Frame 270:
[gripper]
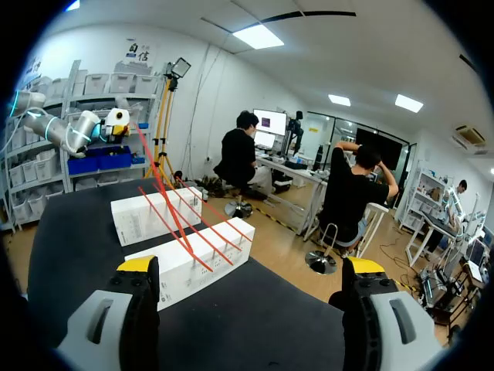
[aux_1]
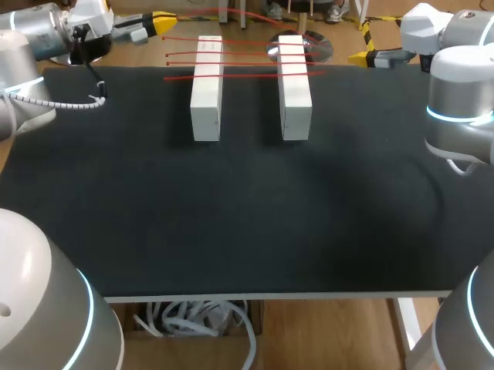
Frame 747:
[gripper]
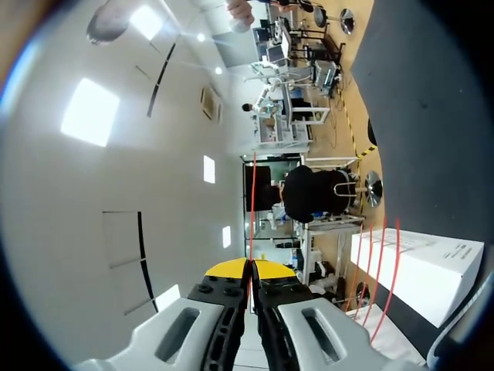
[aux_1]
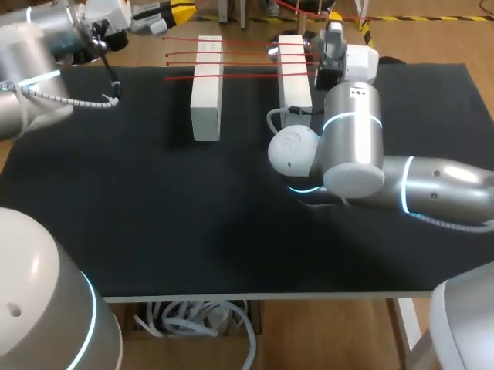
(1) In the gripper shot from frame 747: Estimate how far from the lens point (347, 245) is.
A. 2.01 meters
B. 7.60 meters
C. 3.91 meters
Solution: A.
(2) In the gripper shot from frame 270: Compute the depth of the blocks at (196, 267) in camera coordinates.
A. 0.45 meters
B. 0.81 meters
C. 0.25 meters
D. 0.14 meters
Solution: C.
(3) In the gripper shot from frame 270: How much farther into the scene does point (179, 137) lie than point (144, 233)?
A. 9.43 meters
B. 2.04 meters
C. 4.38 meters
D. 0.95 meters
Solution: B.
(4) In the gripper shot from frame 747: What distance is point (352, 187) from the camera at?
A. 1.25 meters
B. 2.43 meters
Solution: A.
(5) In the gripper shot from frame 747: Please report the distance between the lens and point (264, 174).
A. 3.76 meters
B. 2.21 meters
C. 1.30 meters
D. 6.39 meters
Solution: B.
